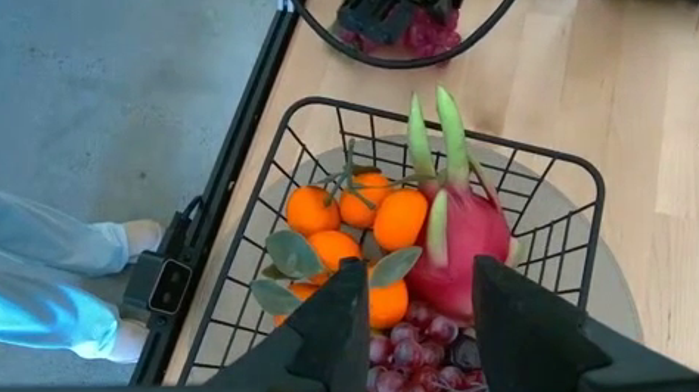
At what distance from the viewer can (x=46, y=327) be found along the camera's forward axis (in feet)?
3.554

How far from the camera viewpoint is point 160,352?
0.421 m

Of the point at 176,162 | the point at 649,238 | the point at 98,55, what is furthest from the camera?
the point at 98,55

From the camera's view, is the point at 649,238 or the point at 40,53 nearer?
the point at 649,238

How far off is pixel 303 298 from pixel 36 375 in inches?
50.88

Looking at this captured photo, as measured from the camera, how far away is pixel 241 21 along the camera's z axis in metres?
1.546

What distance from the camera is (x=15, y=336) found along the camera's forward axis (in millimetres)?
1039

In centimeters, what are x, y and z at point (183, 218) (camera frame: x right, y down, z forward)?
(-14.7, 2.0, 42.9)

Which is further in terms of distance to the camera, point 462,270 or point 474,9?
point 474,9

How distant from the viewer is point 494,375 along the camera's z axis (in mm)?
90

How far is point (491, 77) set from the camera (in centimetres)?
47.6

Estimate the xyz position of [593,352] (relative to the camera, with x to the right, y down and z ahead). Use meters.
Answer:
(0.033, 0.021, 0.063)

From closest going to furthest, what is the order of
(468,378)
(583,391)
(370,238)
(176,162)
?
1. (583,391)
2. (468,378)
3. (370,238)
4. (176,162)

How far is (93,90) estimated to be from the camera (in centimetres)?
153.5

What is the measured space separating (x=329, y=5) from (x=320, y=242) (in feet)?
1.041

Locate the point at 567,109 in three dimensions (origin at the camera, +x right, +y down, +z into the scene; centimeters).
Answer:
(20.9, -8.3, 45.3)

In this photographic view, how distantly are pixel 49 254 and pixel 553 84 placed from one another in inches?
44.22

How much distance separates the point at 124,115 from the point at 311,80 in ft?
3.898

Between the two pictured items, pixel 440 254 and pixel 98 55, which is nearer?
pixel 440 254

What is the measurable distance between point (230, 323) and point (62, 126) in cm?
138.8

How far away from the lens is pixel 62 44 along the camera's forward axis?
1614mm

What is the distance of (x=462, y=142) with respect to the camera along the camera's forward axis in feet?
1.038

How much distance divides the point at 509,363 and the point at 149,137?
1517 mm
